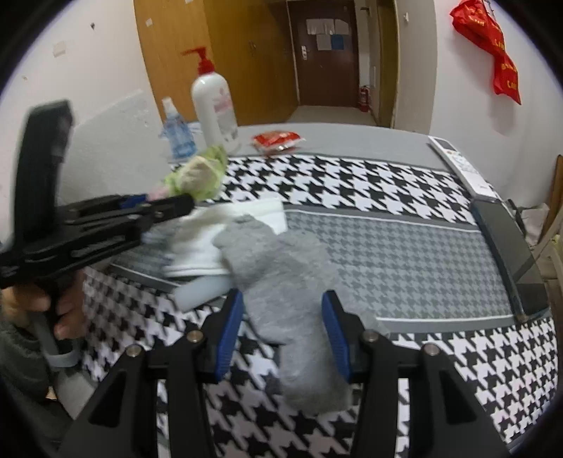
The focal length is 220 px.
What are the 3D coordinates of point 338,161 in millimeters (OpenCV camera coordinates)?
(80, -111, 285)

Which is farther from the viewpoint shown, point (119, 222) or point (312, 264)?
point (312, 264)

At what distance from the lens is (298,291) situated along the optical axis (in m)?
0.136

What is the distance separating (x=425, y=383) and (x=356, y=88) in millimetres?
3892

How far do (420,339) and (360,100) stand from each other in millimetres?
3696

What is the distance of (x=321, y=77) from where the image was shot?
2766 mm

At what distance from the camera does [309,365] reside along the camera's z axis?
10.9 cm

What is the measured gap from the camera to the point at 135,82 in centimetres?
93.5

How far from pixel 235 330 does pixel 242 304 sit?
0.76 inches

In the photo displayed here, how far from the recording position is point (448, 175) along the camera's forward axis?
24.4cm

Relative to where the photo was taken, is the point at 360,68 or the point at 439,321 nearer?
the point at 439,321

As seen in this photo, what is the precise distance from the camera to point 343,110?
293.2 centimetres

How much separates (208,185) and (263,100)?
207.9 cm

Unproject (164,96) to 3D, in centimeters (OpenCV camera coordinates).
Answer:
(-87.0, -105.9, 115.5)

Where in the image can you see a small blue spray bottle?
[177, 135]

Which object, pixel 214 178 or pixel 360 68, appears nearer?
pixel 214 178

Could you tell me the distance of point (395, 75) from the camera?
165.7 cm

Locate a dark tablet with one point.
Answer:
(507, 246)

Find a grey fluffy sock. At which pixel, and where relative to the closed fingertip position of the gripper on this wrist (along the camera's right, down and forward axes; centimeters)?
(281, 282), offset (-0.1, -0.9, 0.9)

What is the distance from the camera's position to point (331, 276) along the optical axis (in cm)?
14.7
